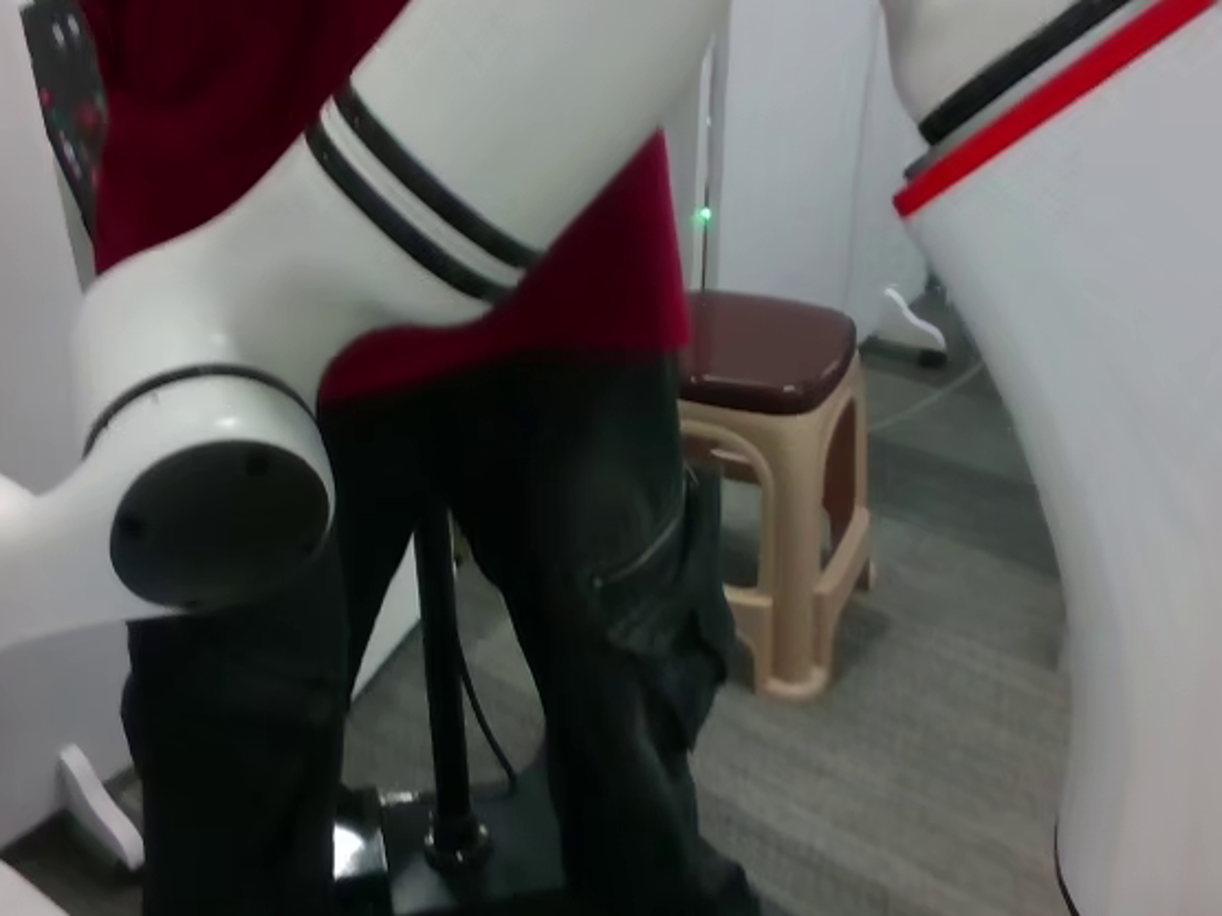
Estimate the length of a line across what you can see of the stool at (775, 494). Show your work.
Actual span ≈ 55.0 cm
Edge pixels: (769, 298), (783, 696)
Apparent span = √((783 - 769)² + (696 - 298)²) = 398 px
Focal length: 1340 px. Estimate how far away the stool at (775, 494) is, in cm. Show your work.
Depth = focal length · actual span / apparent span = 1340 · 55.0 / 398 = 185.2 cm
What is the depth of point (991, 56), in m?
0.296
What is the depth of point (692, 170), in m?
2.072
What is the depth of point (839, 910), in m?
1.531
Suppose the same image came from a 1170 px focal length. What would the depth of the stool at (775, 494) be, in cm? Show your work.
Depth = focal length · actual span / apparent span = 1170 · 55.0 / 398 = 161.7 cm
